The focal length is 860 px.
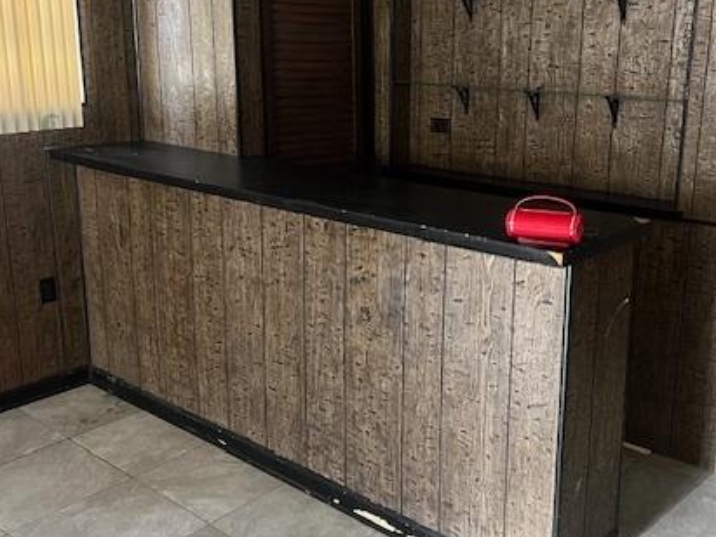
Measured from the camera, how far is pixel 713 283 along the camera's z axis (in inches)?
119

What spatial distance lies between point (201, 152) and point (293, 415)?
4.11 feet

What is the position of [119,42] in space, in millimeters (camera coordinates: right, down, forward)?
(-1036, -986, 3812)

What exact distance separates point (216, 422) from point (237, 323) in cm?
47

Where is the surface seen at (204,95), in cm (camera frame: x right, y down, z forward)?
(-64, -73, 364)

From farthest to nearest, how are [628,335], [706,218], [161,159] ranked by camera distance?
[161,159] > [706,218] > [628,335]

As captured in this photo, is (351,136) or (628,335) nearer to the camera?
(628,335)

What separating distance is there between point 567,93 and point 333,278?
4.24 feet

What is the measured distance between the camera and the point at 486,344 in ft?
8.04

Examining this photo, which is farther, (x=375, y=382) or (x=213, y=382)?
(x=213, y=382)

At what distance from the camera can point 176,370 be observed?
358 centimetres

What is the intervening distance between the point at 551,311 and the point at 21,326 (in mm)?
2482

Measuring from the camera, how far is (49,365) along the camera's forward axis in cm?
394

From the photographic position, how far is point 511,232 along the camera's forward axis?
89.4 inches

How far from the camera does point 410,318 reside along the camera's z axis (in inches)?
104

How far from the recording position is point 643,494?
10.1ft

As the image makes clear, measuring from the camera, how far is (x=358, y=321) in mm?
2787

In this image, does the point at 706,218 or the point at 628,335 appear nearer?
the point at 628,335

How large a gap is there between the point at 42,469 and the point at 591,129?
2459mm

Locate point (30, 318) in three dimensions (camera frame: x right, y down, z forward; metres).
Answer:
(-1.40, 0.21, 3.83)

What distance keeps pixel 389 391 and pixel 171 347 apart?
118 cm

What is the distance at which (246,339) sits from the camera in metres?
3.21

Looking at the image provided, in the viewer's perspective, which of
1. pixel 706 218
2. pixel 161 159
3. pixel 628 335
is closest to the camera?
pixel 628 335
